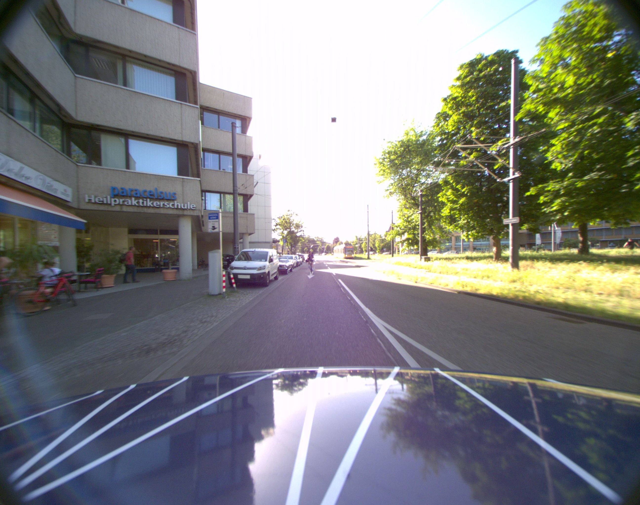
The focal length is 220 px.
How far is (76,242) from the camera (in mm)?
10565

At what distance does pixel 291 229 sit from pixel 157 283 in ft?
168

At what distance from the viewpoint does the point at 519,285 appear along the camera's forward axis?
32.3ft

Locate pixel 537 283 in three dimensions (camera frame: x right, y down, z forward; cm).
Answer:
(931, 122, 968)

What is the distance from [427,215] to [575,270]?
1403cm

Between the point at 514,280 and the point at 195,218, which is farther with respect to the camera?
the point at 195,218

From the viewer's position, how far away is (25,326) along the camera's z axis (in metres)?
5.05

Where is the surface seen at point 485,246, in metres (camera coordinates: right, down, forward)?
(54.43, -2.83, 74.57)

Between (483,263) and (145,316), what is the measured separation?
2000 cm

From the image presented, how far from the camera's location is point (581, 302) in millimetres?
6476

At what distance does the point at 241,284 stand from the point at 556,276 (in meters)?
13.3

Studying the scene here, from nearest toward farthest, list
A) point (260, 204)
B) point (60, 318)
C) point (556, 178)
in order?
point (60, 318) < point (556, 178) < point (260, 204)

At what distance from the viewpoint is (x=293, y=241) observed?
61317 millimetres

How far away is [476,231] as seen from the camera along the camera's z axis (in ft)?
53.6

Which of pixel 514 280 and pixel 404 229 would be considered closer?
pixel 514 280

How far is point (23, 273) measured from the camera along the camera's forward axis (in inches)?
222

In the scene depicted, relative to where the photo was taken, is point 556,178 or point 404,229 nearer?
point 556,178

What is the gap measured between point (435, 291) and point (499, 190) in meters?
13.0

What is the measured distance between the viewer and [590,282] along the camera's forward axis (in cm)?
826

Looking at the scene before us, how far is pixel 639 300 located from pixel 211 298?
13.5m

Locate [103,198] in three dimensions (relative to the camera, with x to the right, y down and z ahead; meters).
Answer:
(-9.92, -2.56, 10.24)

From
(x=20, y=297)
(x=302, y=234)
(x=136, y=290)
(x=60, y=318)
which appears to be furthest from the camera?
(x=302, y=234)

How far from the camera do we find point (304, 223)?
62.2 metres
